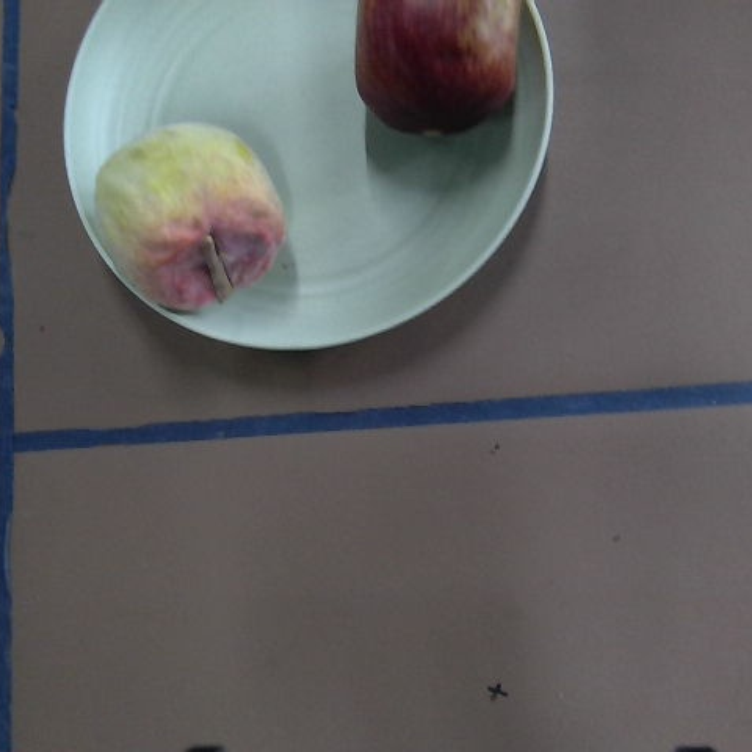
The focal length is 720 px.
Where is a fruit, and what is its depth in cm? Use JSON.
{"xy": [187, 202], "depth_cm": 28.4}
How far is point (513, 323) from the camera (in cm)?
33.7
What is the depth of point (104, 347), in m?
0.365
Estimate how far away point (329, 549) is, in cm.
33.9
